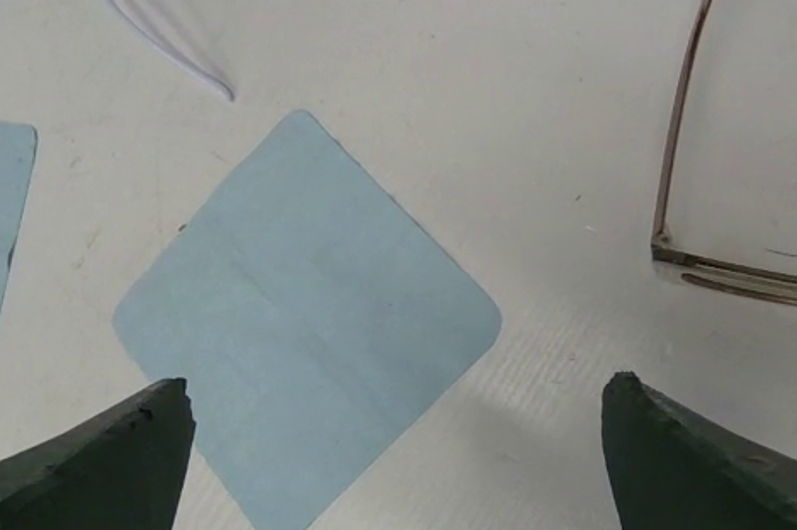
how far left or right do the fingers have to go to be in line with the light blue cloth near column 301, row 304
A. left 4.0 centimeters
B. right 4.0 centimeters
A.
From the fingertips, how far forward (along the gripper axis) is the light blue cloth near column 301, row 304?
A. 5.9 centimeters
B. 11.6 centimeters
B.
